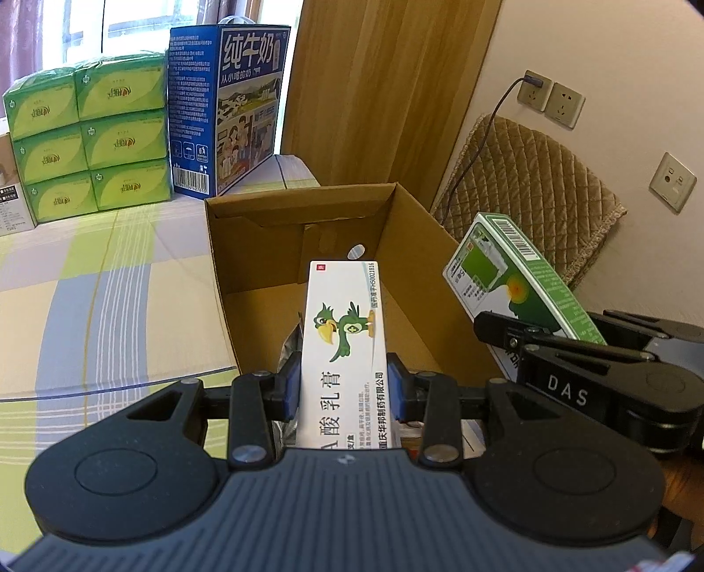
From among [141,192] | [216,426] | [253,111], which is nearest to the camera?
[216,426]

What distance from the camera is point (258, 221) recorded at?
0.312 m

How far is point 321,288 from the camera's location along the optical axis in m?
0.168

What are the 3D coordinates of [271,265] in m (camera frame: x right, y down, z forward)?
(-0.083, -0.017, 0.360)

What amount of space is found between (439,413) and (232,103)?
492 millimetres

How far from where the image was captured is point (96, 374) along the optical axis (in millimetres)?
255

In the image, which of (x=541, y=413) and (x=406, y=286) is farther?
(x=406, y=286)

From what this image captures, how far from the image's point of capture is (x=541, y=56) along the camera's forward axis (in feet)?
1.730

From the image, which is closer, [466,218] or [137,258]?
[137,258]

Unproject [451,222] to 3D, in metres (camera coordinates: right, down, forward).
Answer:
(0.276, -0.150, 0.821)

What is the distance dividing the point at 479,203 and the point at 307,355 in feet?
2.370

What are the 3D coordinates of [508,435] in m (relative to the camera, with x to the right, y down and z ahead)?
(0.037, 0.035, 0.062)

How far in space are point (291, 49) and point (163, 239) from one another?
41.3cm

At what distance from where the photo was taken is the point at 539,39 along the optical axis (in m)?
0.511

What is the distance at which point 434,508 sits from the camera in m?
0.045

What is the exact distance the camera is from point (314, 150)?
0.677 meters

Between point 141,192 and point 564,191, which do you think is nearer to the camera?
point 141,192

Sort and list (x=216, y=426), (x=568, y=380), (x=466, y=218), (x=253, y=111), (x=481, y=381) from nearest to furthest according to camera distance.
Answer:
(x=568, y=380) → (x=216, y=426) → (x=481, y=381) → (x=253, y=111) → (x=466, y=218)

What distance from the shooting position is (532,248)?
0.582ft

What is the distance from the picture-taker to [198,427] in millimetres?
78

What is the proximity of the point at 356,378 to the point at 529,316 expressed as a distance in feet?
0.335

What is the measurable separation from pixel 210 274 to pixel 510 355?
0.345m

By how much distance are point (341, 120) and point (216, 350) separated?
0.551 metres
